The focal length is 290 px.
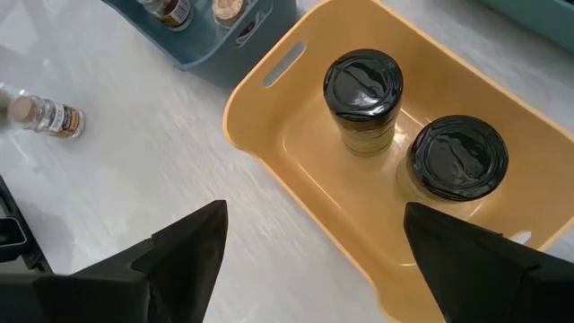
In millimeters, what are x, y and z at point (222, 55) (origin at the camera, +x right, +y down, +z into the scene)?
(-55, -89, 240)

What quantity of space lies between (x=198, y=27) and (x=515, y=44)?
1.028 ft

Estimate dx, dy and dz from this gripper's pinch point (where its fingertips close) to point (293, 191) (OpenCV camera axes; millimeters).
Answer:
(-7, 3, 113)

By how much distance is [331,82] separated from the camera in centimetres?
16.6

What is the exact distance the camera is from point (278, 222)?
10.69 inches

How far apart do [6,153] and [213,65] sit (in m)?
0.361

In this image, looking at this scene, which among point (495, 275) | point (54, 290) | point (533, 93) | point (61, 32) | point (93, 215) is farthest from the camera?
point (61, 32)

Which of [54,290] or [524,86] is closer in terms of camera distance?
[54,290]

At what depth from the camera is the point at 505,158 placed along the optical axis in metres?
0.133

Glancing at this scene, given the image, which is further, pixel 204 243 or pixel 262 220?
pixel 262 220

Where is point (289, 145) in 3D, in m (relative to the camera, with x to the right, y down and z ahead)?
(0.000, -0.016, 0.272)

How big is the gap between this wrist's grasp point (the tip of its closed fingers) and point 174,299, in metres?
0.057

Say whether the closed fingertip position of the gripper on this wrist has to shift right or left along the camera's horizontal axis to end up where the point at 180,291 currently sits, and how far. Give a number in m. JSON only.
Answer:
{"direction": "left", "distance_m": 0.037}

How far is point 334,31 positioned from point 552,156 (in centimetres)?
16.5

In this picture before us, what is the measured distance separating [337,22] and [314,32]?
19 mm

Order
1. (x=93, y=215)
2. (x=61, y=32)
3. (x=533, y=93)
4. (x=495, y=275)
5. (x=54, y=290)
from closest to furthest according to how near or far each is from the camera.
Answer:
(x=54, y=290), (x=495, y=275), (x=533, y=93), (x=93, y=215), (x=61, y=32)

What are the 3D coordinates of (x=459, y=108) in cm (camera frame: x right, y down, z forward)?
(12.0, -3.8, 20.4)

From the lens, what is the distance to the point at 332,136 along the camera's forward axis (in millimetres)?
264

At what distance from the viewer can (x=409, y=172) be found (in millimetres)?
158

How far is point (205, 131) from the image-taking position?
309 mm

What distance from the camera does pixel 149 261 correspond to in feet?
0.204

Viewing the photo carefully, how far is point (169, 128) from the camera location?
12.72 inches

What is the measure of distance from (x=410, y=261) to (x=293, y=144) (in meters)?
0.139

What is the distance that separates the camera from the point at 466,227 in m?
0.080

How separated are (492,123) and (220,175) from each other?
23.3 centimetres

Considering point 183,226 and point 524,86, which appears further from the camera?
point 524,86

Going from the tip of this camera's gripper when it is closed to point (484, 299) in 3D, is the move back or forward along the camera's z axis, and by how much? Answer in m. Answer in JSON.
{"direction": "back", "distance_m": 0.041}
